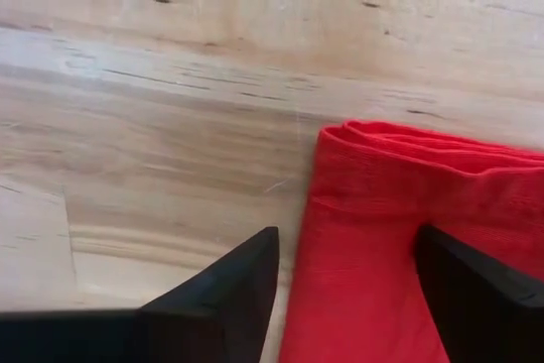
Measured against the claw, the red napkin located at (537, 207) lies right.
The gripper-frame vertical offset from the gripper line to the red napkin located at (537, 207) comes out to 18mm up.
